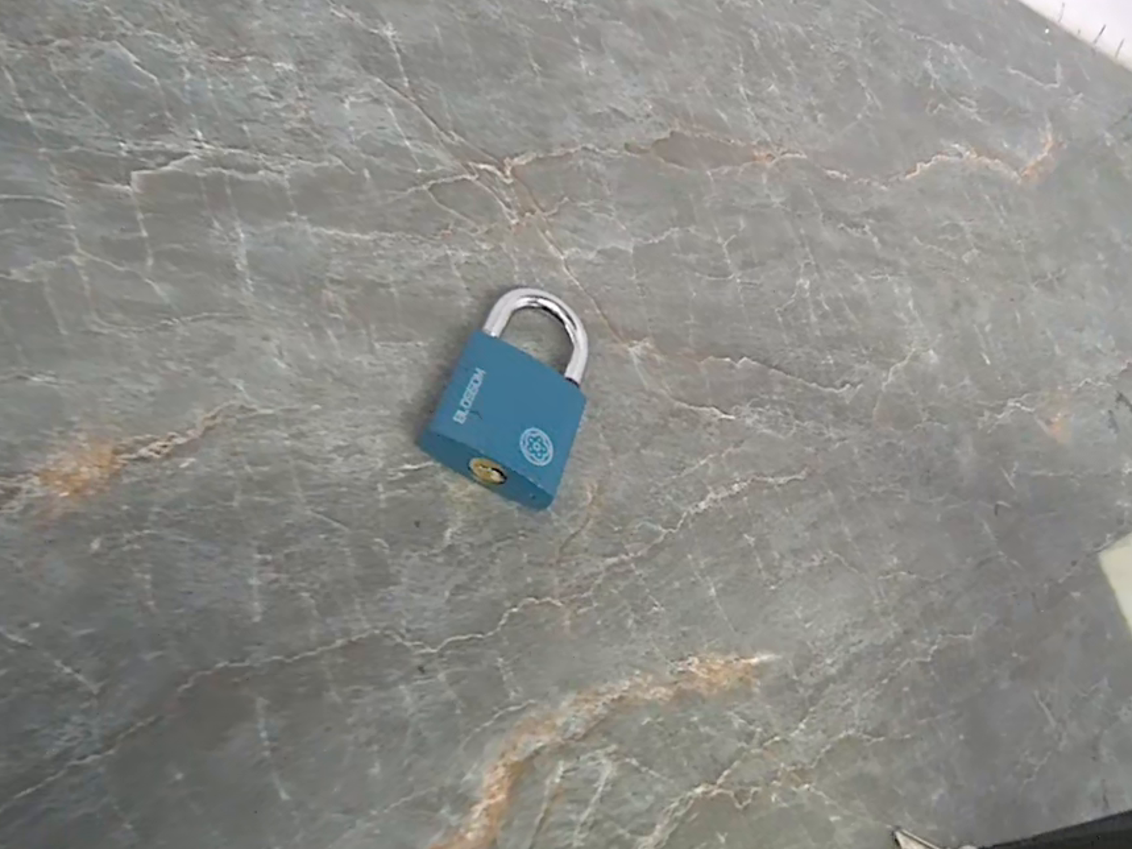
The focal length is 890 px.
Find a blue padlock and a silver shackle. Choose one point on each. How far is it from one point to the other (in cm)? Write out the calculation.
Blue padlock: pixel (504, 427), depth ≈ 23.8 cm
Silver shackle: pixel (521, 295), depth ≈ 26.3 cm
Offset across the image ≈ 3.9 cm
Depth offset = 26.3 − 23.8 = 2.5 cm
Total distance = √(offset across the image² + depth offset²) = √(3.9² + 2.5²) = 4.6 cm
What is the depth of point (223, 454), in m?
0.209
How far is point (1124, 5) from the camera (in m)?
0.652
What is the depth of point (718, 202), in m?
0.340
